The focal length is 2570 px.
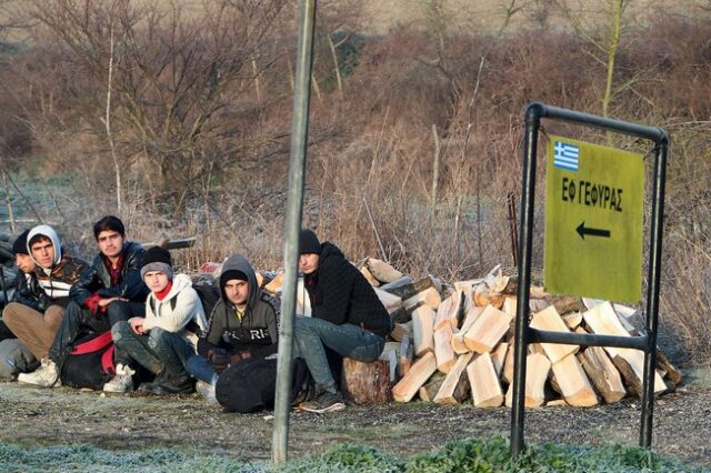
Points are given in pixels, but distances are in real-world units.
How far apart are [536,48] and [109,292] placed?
171 feet

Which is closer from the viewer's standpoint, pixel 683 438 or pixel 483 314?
pixel 683 438

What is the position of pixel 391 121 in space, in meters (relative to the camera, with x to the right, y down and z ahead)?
(0.85, -2.72, 60.84)

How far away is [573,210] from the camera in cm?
1081

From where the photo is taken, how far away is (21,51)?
75.1m

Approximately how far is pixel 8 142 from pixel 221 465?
50.3 m

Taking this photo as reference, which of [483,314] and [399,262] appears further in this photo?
[399,262]

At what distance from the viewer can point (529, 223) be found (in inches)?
406

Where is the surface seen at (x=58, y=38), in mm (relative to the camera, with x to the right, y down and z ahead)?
(-5479, -3656, 47437)

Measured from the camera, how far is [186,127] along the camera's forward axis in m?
45.6

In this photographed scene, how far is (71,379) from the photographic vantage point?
19.4 metres

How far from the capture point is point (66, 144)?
46219mm

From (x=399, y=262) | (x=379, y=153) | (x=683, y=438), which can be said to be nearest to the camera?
(x=683, y=438)

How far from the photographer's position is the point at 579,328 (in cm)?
1917

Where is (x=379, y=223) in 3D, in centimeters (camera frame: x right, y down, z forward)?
(27, -14, 2861)

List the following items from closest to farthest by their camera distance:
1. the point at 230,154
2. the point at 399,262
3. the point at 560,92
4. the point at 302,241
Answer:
the point at 302,241 → the point at 399,262 → the point at 230,154 → the point at 560,92

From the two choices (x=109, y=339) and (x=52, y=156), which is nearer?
(x=109, y=339)

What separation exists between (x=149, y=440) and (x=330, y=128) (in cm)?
3472

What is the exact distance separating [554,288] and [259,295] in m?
7.77

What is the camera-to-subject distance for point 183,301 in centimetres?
1897

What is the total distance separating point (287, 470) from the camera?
10539 mm

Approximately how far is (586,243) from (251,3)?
38.4 meters

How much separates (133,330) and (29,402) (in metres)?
1.18
